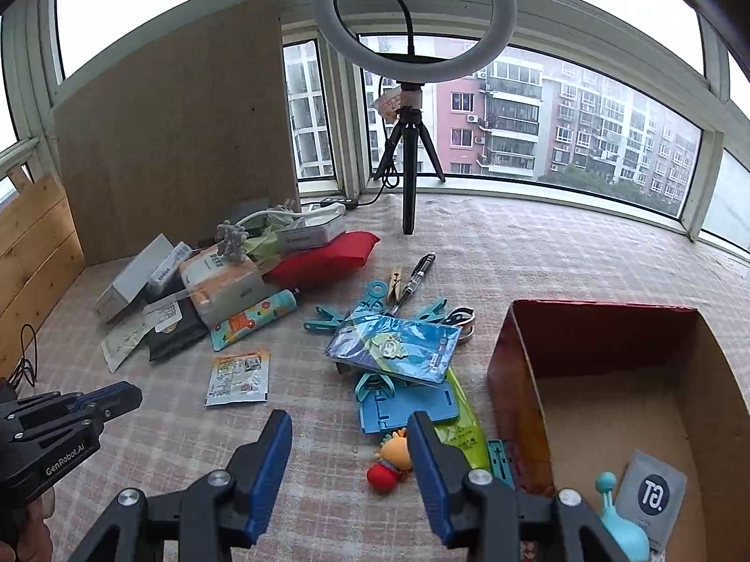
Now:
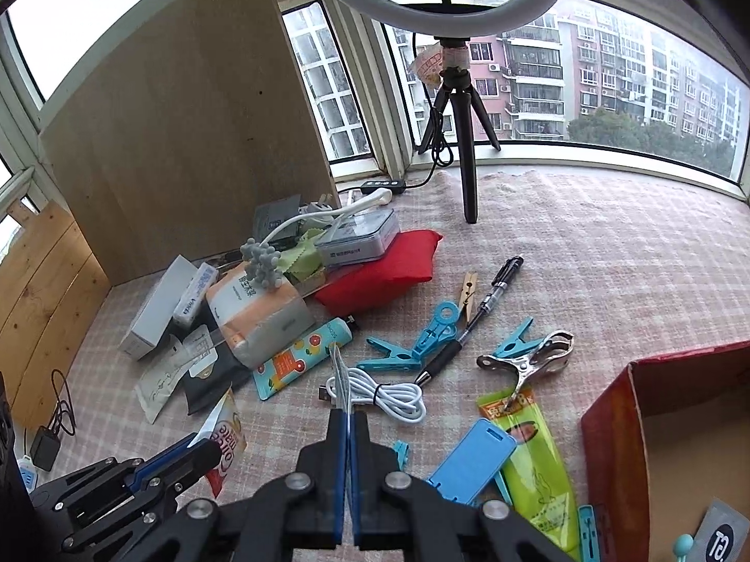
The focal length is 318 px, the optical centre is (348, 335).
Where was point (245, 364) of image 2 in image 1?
[205, 321]
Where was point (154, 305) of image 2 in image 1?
[133, 270]
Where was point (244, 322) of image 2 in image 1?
[210, 284]
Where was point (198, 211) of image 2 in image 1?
[181, 203]
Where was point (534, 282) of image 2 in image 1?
[453, 277]
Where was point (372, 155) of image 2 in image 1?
[334, 177]
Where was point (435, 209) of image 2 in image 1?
[378, 222]
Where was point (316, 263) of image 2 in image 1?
[275, 249]
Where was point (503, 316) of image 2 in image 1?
[422, 298]
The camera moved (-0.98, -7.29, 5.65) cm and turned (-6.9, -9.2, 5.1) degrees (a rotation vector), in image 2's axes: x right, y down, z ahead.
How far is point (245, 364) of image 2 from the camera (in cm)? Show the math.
Same point in image 1: (205, 321)
Lens distortion: too large to triangulate
Depth by eye ≈ 29.5 cm
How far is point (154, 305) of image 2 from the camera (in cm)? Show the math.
Same point in image 1: (133, 270)
Lens distortion: too large to triangulate
Depth by eye ≈ 31.3 cm
